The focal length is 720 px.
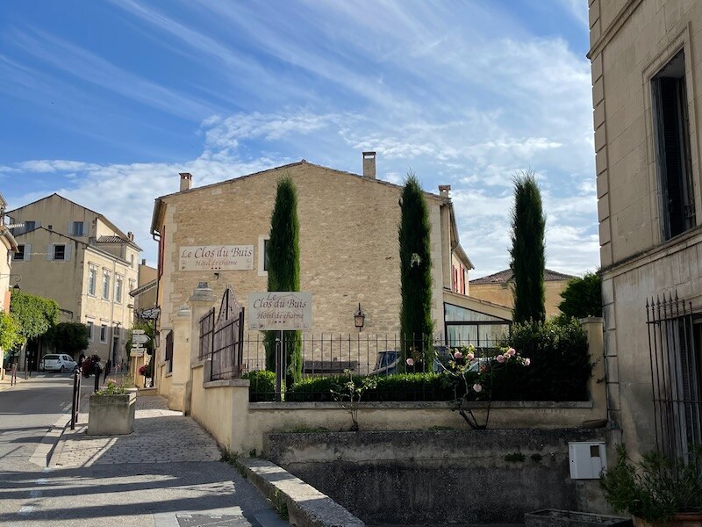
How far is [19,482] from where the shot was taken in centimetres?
820

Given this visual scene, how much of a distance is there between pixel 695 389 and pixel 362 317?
15.6 meters

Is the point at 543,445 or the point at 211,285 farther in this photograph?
the point at 211,285

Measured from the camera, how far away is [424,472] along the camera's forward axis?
9570 mm

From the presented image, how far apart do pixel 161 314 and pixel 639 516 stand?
20.4 meters

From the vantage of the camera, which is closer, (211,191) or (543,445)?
(543,445)

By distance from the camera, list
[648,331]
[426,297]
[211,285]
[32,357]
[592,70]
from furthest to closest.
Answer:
[32,357]
[211,285]
[426,297]
[592,70]
[648,331]

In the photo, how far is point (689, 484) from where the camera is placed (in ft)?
20.7

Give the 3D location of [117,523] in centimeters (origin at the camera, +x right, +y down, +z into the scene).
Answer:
(-202, 225, 621)

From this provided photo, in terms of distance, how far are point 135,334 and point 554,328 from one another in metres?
21.1

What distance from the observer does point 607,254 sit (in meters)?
9.45

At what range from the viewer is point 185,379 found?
17.6 metres

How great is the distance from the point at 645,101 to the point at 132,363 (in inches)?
1272

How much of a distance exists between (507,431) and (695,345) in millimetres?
2919

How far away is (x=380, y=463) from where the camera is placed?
9.54 m

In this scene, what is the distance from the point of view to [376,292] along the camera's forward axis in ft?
77.5

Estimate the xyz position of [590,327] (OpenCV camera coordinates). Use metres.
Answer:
(3.48, 0.93, 10.46)

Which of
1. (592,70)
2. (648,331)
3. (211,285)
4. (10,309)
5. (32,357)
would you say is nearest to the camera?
(648,331)

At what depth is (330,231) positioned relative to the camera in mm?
24062

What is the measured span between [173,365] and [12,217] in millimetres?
41747

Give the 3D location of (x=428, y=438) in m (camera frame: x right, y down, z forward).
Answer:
(1.04, 2.35, 9.62)

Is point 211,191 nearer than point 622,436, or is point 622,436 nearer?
point 622,436

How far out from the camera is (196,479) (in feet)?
28.2
